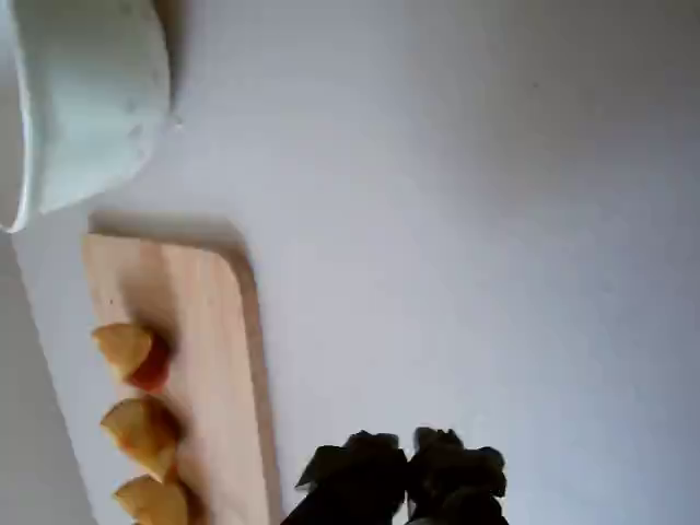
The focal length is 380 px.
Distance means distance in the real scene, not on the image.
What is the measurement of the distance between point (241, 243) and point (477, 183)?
0.340 ft

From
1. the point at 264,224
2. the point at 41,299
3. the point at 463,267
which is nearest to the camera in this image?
the point at 463,267

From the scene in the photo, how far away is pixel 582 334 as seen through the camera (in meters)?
0.11

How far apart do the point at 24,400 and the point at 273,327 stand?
1.164ft

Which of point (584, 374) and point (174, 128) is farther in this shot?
point (174, 128)

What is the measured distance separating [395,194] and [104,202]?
0.19 metres

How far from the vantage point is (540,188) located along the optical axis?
102mm

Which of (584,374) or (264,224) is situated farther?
(264,224)

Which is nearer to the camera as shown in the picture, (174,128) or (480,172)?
(480,172)

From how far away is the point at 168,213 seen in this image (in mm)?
197

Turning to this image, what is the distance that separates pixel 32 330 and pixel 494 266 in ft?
1.43

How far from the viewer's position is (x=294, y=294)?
16.4cm

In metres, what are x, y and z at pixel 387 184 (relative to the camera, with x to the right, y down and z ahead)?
(0.023, -0.034, 0.125)

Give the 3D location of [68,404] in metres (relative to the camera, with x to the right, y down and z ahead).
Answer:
(-0.254, 0.118, 0.386)

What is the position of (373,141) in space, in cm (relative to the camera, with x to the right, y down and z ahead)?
(1.8, -4.7, 12.4)

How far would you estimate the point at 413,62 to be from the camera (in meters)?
0.11

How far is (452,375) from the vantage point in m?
0.13

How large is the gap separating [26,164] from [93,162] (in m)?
0.03

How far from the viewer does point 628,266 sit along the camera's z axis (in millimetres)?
96

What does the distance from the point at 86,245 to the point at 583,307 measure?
268mm

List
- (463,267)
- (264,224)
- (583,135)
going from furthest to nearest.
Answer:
(264,224), (463,267), (583,135)

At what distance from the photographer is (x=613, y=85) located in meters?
0.09

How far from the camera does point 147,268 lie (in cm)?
21.3
